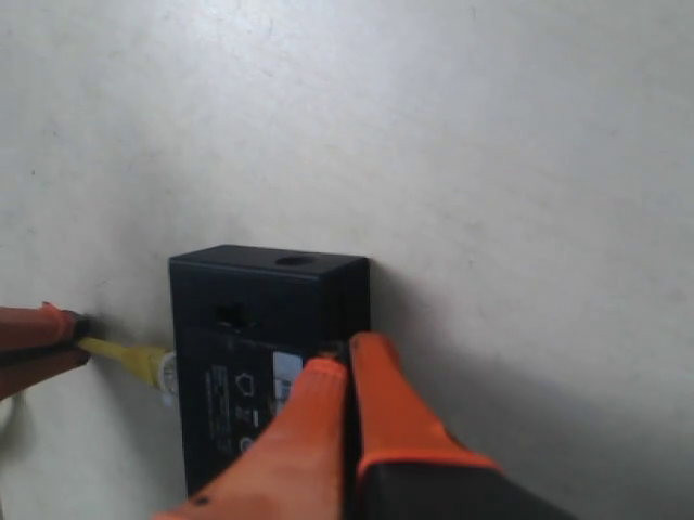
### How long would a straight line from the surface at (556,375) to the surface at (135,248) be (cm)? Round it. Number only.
13

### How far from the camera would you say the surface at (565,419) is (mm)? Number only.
110

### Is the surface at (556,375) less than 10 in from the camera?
yes

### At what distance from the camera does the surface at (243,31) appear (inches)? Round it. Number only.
5

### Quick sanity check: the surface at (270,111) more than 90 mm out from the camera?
yes

